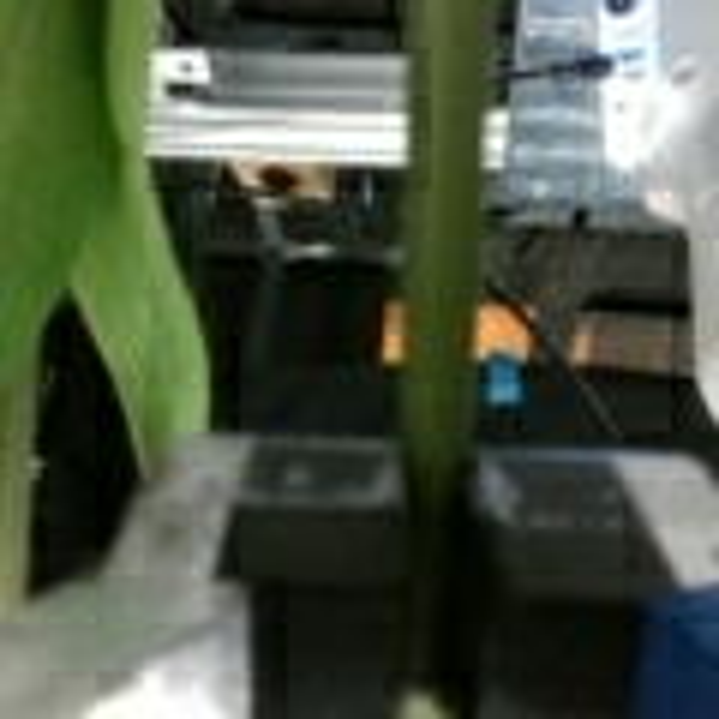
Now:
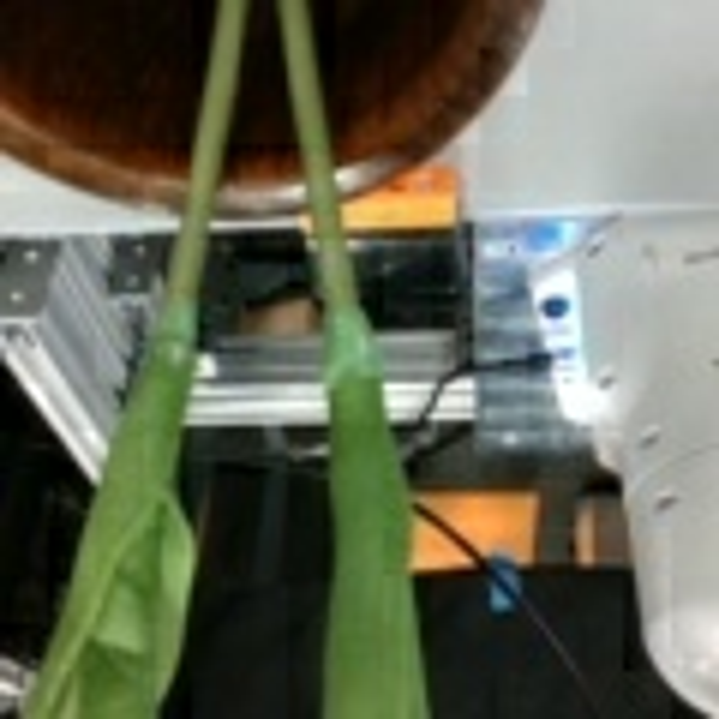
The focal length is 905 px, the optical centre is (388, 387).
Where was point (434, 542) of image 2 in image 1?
hidden
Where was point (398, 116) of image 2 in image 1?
out of view
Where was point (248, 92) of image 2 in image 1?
out of view
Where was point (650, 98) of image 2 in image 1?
out of view
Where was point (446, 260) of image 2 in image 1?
out of view
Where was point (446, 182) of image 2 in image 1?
out of view
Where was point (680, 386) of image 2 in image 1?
out of view
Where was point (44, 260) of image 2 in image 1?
out of view
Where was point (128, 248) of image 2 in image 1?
out of view
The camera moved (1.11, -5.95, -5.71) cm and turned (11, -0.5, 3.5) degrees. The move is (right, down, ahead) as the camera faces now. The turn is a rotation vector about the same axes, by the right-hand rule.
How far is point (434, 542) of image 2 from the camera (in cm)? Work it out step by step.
Same point in image 1: hidden, so can't triangulate
Depth ≈ 233.1 cm
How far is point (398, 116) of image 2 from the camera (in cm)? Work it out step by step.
Same point in image 1: out of view, so can't triangulate
Depth ≈ 12.8 cm
